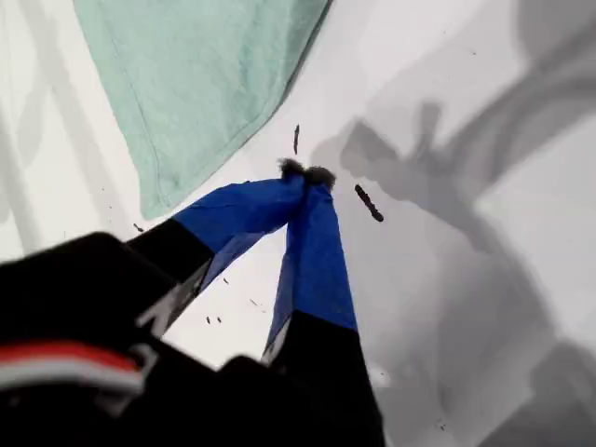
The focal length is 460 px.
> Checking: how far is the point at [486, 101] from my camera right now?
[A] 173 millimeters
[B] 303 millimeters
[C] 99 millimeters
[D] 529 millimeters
[A] 173 millimeters
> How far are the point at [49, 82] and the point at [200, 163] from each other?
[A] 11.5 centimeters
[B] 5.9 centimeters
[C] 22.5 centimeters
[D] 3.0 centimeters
[C] 22.5 centimeters
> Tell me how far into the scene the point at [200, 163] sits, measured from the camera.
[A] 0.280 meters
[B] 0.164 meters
[A] 0.280 meters
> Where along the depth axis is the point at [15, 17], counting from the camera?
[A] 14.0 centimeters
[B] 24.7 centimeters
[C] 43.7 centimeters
[C] 43.7 centimeters
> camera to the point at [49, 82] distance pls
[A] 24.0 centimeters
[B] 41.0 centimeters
[B] 41.0 centimeters
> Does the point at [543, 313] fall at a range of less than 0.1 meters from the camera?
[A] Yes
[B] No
[B] No
